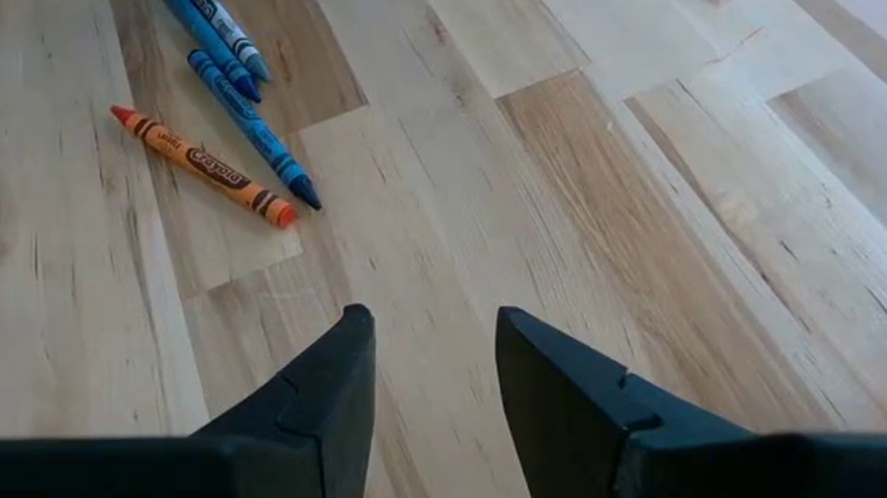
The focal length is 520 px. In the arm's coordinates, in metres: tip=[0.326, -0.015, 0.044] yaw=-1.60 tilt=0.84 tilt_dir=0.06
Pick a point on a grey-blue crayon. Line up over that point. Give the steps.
Grey-blue crayon: at (210, 7)
Going straight down, the gripper lands at: (446, 383)
Gap right in the picture ≈ -0.095 m
Gap up in the picture ≈ 0.157 m
Picture right, in the arm's axes = (cos(yaw), sin(yaw)) = (cos(-1.60), sin(-1.60)) = (-0.029, -1.000)
Picture up, in the arm's axes = (-sin(yaw), cos(yaw)) = (1.000, -0.029)
Move = gap right · picture right + gap up · picture up = -0.095 · (-0.029, -1.000) + 0.157 · (1.000, -0.029) = (0.160, 0.090) m
New position = tip + move = (0.326, -0.015) + (0.160, 0.090) = (0.486, 0.075) m
Length of the move = √(0.160² + 0.090²) = 0.184 m
Lined up to begin with (within 0.02 m)? 0.184 ≥ 0.02, so no
